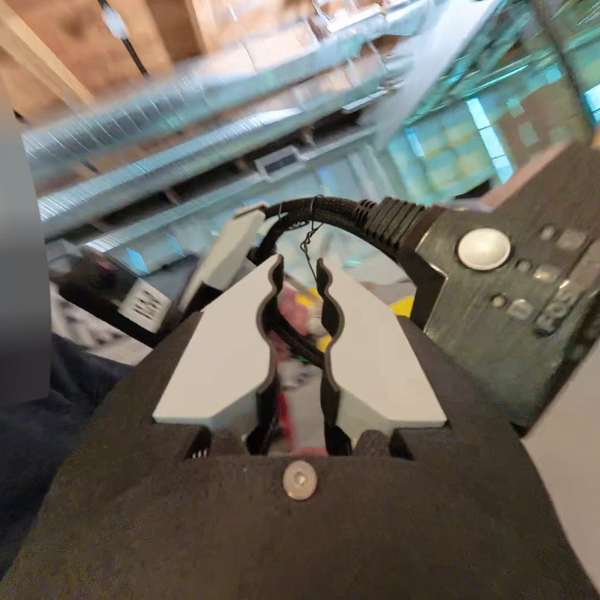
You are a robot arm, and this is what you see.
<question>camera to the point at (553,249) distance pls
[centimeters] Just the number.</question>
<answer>9</answer>
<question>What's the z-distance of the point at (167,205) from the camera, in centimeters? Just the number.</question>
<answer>455</answer>
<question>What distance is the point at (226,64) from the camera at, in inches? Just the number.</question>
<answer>95</answer>
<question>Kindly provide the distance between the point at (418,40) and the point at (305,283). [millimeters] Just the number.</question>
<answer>3387</answer>
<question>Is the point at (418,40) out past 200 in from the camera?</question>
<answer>no</answer>
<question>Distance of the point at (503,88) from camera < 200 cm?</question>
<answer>no</answer>
